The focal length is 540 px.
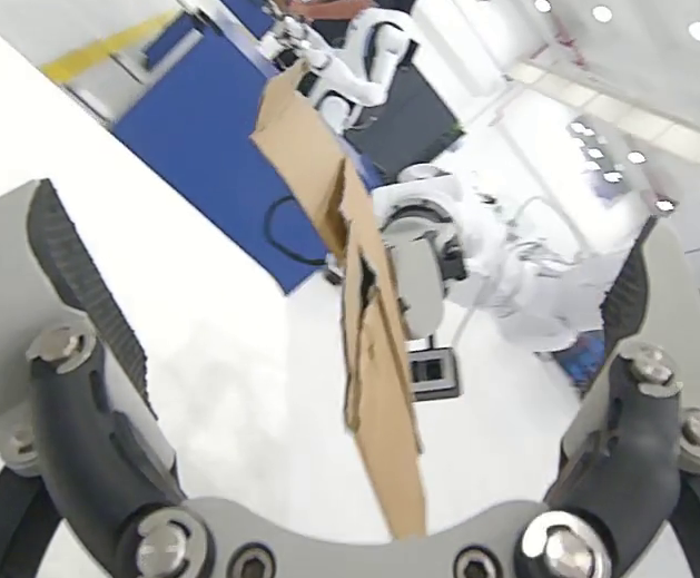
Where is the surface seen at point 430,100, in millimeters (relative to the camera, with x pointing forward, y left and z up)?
(5022, -791, 1835)

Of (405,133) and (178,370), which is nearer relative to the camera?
(178,370)

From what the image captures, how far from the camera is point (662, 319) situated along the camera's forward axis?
95mm

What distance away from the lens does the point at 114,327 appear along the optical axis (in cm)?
10.1

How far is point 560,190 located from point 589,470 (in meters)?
6.811

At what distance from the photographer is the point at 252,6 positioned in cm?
270.6

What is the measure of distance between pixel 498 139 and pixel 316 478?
5.466 m

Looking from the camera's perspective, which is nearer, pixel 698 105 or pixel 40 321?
pixel 40 321

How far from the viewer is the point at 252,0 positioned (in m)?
2.703

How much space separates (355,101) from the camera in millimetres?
2372

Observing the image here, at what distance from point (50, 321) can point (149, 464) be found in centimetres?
2.8

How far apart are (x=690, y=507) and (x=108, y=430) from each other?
86 millimetres

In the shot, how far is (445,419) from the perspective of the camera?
3.477 meters

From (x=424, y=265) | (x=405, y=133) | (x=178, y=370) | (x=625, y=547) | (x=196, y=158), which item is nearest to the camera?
(x=625, y=547)

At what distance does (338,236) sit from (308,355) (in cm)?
224.9

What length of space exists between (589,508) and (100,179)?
0.607 m

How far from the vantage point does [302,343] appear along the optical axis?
2461 millimetres

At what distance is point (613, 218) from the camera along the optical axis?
6.193m

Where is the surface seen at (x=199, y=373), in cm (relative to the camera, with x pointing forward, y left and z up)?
(51.9, 14.0, -7.8)

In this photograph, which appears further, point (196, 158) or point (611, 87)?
point (611, 87)

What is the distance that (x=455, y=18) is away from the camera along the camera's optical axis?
6.195 m

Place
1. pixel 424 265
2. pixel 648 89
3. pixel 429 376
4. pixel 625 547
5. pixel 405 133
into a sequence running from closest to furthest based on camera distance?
pixel 625 547 < pixel 424 265 < pixel 429 376 < pixel 405 133 < pixel 648 89

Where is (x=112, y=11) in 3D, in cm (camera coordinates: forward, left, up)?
(299.0, 144.2, 165.5)
